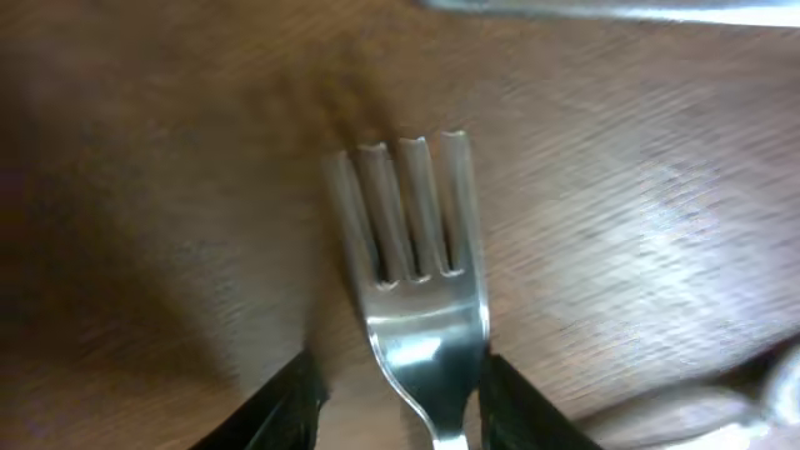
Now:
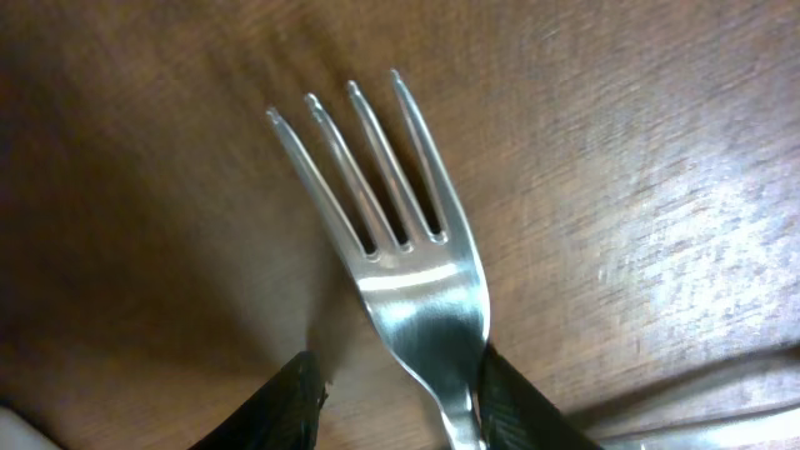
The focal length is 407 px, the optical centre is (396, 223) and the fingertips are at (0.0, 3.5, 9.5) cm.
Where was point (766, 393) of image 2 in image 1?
[698, 417]
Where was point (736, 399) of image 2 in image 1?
[673, 423]
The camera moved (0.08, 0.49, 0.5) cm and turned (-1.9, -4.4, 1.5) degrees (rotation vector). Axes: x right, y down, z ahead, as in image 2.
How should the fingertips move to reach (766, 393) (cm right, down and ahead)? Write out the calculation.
Match in image 1: (698, 417)
Lens distortion: small, but there's too little parallax to triangulate reliably
Depth ~ 9.2 cm
Right of the camera = (x - centre x) * depth / focal length = (766 - 396) * 9.2 / 407 = 8.4 cm
Down from the camera = (y - centre y) * depth / focal length = (393 - 223) * 9.2 / 407 = 3.8 cm
Offset = (right, down, depth) - fingertips = (8.4, 3.8, 9.2) - (0.0, 3.5, 9.5) = (8.4, 0.3, -0.3) cm
Between the fingers? no
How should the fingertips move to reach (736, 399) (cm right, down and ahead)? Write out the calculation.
Match in image 1: (673, 423)
Lens distortion: small
With the camera's turn undone = (673, 423) rotated by (1.9, 4.4, -1.5) degrees = (722, 410)
Shift in x = 722 - 736 = -14 px
Pixels from centre = 722 - 396 = 326 px
Depth = (focal length * move right - pixels from centre * move ahead) / shift = (407 * 0.08 - 326 * 0.5) / (-14) = (32.56 - 163) / (-14) = -130.44 / (-14) = 9.3 cm
Right of the camera ~ 7.9 cm
Down from the camera ~ 4.1 cm
Offset = (right, down, depth) - fingertips = (7.9, 4.1, 9.3) - (0.0, 3.5, 9.5) = (7.9, 0.6, -0.2) cm
Between the fingers? no
